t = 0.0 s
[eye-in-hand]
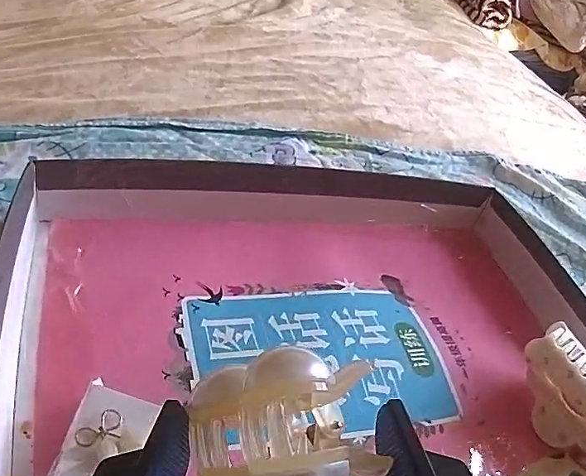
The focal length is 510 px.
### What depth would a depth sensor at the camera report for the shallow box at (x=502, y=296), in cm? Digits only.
30.5

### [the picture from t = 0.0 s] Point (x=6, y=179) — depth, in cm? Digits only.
27.2

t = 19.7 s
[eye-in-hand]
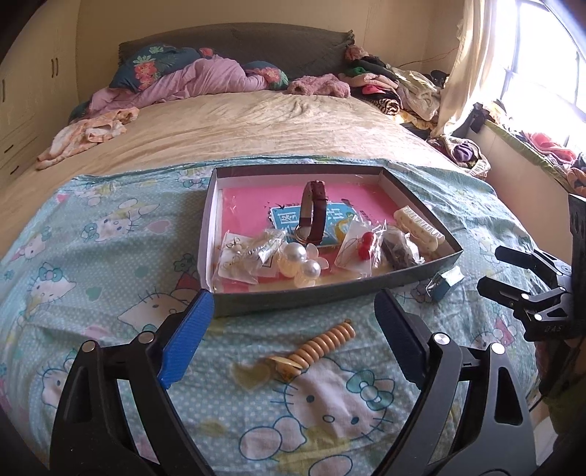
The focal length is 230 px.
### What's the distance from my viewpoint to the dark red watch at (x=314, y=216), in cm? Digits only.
23.2

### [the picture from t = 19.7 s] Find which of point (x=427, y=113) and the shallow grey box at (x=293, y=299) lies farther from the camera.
point (x=427, y=113)

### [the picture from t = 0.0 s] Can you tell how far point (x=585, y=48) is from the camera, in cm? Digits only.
148.8

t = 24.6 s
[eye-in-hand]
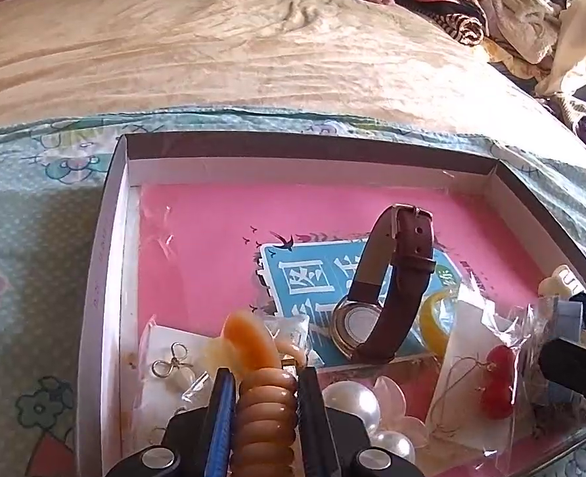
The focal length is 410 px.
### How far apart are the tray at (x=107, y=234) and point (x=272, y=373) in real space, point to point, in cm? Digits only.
10.7

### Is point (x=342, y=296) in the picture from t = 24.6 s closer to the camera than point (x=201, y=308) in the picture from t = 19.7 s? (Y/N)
N

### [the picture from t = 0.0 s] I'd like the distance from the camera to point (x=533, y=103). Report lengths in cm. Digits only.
71.9

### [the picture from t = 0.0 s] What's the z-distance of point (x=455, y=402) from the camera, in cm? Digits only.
22.6

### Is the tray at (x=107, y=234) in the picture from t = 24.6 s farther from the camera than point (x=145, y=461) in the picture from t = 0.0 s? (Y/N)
Y

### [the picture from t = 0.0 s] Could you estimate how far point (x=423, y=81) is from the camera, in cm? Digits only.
62.7

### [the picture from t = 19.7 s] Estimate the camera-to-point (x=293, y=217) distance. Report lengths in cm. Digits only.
29.9

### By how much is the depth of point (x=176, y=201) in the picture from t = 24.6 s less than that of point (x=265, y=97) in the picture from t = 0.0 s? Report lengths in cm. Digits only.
20.4

